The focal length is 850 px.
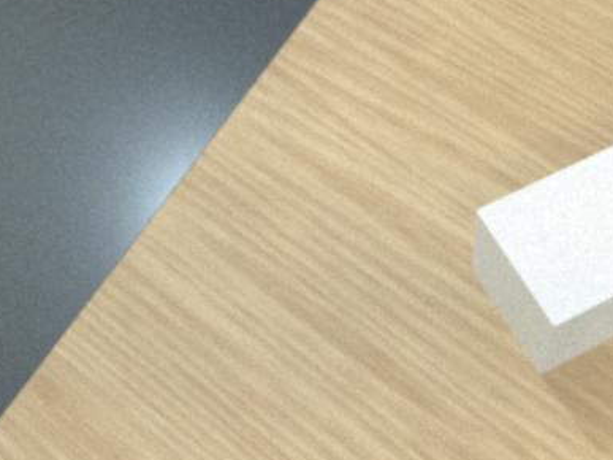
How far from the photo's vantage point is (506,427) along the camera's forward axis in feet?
0.765

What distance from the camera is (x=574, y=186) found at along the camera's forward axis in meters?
0.233

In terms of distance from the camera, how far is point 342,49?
0.314 metres

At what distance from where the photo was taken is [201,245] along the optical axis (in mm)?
278

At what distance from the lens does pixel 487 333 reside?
0.817 feet

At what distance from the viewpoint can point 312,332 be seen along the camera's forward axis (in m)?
0.257

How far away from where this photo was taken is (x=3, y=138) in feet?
1.018

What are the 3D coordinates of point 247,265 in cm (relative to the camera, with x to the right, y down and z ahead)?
(-1.8, 1.1, 27.2)

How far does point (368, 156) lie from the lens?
0.946 ft

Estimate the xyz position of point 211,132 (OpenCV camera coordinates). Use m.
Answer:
(-0.032, -0.033, 0.301)

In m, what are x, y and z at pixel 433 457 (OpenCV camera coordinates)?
(0.035, 0.063, 0.231)

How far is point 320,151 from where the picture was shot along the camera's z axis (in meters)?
0.292
